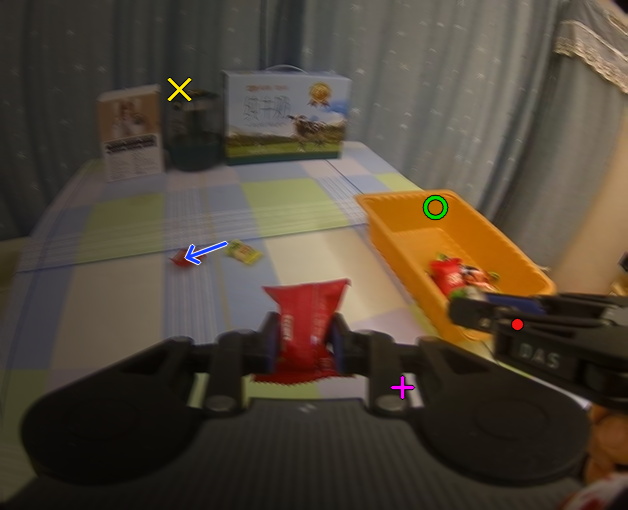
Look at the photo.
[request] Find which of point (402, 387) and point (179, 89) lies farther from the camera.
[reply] Point (179, 89).
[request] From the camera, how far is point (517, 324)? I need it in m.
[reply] 0.104 m.
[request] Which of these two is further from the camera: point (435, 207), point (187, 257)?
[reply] Point (435, 207).
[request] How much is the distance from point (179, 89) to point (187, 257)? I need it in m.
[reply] 0.609 m.
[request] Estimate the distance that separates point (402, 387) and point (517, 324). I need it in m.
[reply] 0.081 m.
